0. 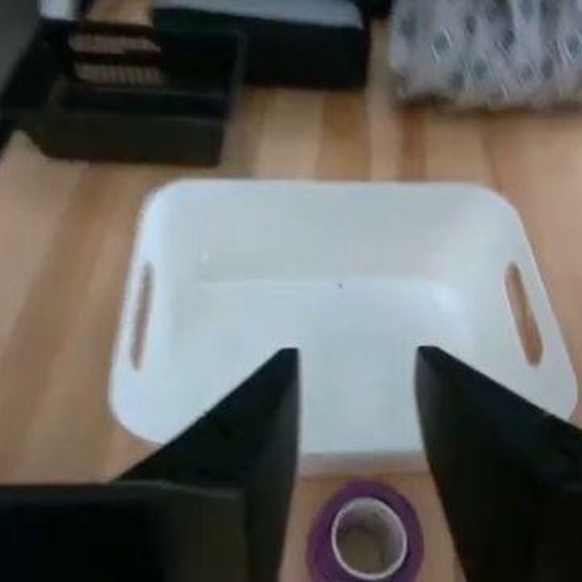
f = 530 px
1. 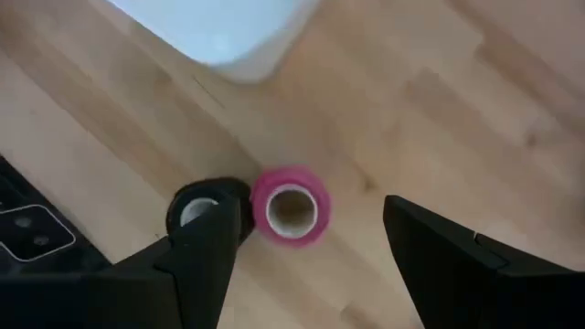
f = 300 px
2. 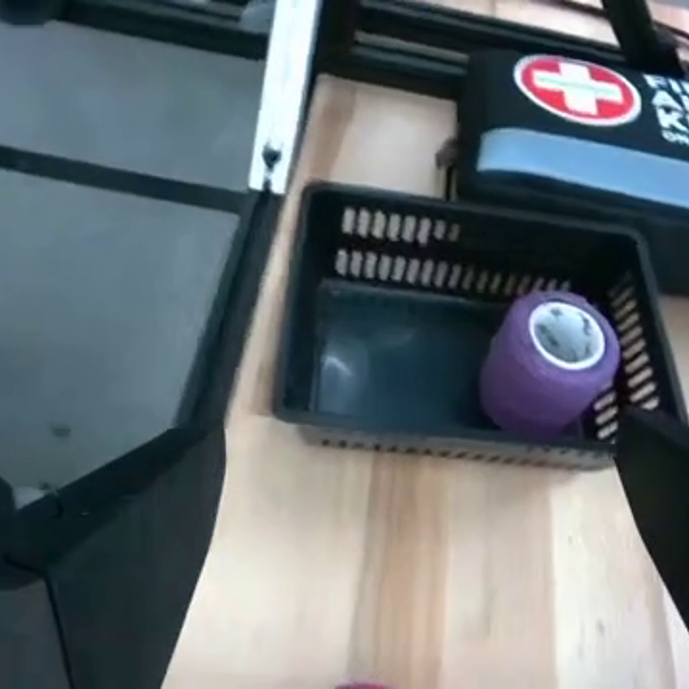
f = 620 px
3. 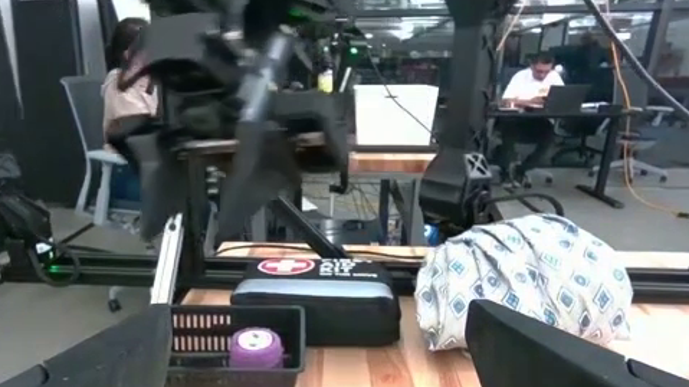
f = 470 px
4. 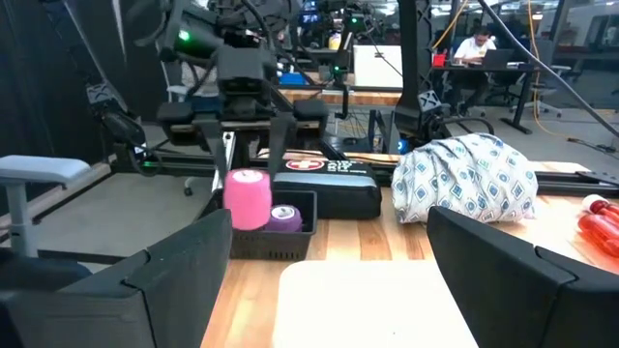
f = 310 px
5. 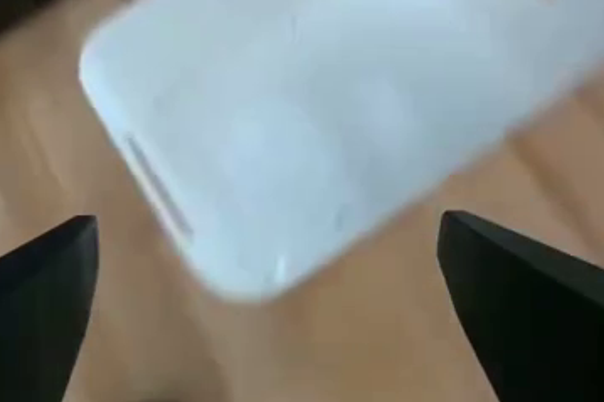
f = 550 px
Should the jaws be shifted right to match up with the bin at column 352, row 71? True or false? true
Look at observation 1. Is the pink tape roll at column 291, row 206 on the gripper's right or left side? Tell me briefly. Left, as far as I can tell.
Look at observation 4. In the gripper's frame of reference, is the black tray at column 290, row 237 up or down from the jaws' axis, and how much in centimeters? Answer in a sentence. The black tray at column 290, row 237 is 15.2 cm down.
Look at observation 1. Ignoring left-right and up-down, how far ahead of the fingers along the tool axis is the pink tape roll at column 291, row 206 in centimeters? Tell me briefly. 9.8 cm in the pointing direction.
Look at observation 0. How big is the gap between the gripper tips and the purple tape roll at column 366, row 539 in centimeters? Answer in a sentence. I estimate 16.4 cm.
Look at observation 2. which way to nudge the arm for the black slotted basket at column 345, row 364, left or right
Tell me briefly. Hmm, left.
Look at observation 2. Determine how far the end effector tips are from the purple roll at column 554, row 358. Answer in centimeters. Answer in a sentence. It measures 13.8 cm.
